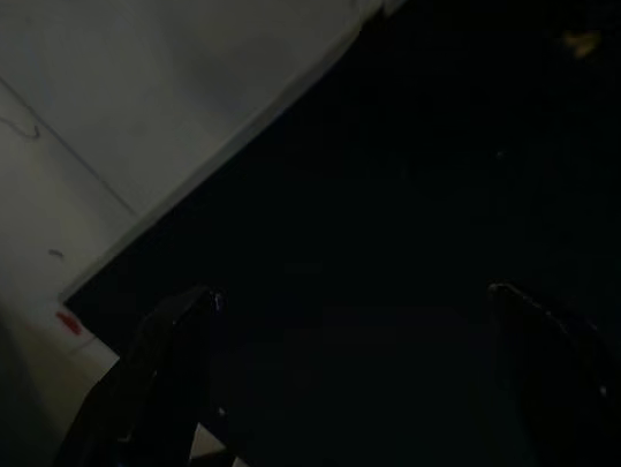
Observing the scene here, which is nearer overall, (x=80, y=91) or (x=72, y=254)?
(x=80, y=91)

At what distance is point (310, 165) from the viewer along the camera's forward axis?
0.273 metres

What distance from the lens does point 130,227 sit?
1.165 ft

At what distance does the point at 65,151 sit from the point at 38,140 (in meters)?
0.021

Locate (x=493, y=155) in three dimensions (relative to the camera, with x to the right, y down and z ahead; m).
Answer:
(0.092, -0.039, 0.234)

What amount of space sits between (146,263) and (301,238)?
14.0 cm

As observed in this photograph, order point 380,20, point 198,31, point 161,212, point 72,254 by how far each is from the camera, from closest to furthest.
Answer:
1. point 380,20
2. point 198,31
3. point 161,212
4. point 72,254

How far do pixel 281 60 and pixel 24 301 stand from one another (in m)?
0.380

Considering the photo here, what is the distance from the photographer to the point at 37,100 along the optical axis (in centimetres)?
31.5

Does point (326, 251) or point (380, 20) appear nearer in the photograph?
point (380, 20)

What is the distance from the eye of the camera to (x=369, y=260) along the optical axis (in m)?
0.297

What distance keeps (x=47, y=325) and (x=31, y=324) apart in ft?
0.077

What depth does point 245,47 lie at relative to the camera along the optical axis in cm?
24.8

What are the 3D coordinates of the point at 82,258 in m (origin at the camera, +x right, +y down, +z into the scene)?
(-0.191, 0.021, 0.397)

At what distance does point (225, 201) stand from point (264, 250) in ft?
0.140

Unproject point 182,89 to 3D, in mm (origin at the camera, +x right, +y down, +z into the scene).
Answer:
(-74, -83, 274)

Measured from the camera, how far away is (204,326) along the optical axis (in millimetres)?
93

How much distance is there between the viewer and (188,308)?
8.6cm

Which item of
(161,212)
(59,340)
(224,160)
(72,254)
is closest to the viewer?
(224,160)

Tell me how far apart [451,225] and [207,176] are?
15.4 centimetres

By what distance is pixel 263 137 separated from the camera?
0.897ft

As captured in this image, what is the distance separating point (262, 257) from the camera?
1.070 feet

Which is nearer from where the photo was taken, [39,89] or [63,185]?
[39,89]
